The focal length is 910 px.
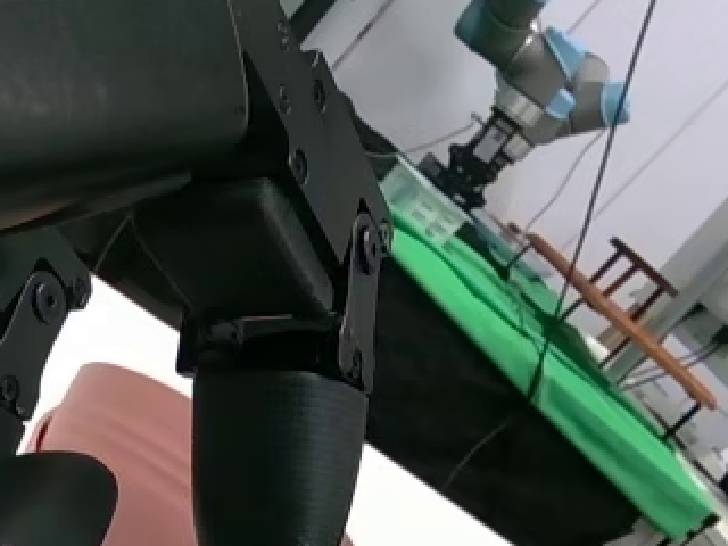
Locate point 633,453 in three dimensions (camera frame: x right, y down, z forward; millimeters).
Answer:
(323, 220, 1109)

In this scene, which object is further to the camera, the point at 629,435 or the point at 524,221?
the point at 524,221

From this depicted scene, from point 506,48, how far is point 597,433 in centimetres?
59.9

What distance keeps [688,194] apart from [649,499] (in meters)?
1.282

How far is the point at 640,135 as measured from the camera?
7.220 feet

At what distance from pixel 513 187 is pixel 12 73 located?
2040 mm

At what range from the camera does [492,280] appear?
4.245 feet

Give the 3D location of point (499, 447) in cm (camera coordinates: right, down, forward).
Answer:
(16.2, 21.1, 109.6)

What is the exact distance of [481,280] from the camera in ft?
3.948

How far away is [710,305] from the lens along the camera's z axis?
1679 mm

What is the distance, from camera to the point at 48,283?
140 mm

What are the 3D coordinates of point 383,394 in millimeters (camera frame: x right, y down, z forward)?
(22, 143, 1059)

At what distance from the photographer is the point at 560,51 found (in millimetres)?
1422

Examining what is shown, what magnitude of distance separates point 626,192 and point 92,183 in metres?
2.253

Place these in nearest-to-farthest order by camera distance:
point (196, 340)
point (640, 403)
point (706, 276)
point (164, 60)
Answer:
point (164, 60)
point (196, 340)
point (640, 403)
point (706, 276)

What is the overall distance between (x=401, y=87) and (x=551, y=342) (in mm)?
854

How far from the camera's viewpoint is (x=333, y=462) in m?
0.130

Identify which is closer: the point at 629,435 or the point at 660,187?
the point at 629,435

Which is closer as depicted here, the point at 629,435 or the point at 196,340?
the point at 196,340

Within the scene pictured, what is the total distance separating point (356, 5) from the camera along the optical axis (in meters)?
1.900

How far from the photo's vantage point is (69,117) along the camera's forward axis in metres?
0.068

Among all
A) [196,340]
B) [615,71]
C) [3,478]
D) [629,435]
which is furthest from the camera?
[615,71]

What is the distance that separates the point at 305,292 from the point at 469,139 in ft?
4.492
